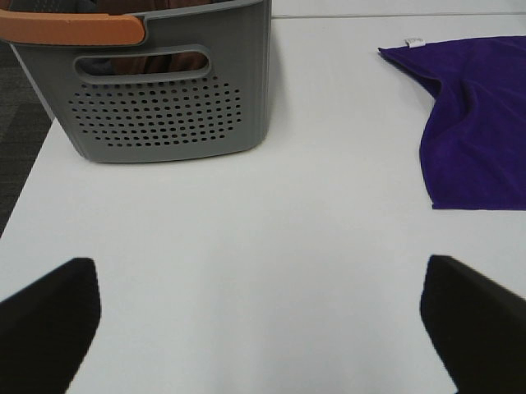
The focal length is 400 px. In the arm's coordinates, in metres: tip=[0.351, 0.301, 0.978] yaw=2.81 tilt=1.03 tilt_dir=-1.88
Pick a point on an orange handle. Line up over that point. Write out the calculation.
Orange handle: at (22, 28)
Where the gripper would land: below the picture
Offset right in the picture ≈ -0.195 m
Offset up in the picture ≈ 0.252 m
Picture right, in the arm's axes = (cos(yaw), sin(yaw)) = (cos(2.81), sin(2.81)) = (-0.946, 0.326)
Picture up, in the arm's axes = (-sin(yaw), cos(yaw)) = (-0.326, -0.946)
Move = offset right × picture right + offset up × picture up = -0.195 × (-0.946, 0.326) + 0.252 × (-0.326, -0.946) = (0.102, -0.302) m
Goal = tip + move = (0.351, 0.301) + (0.102, -0.302) = (0.453, -0.001) m
Length of the move = √(0.102² + (-0.302)²) = 0.319 m
Lined up before the move (within 0.02 m)? 0.319 ≥ 0.02, so no
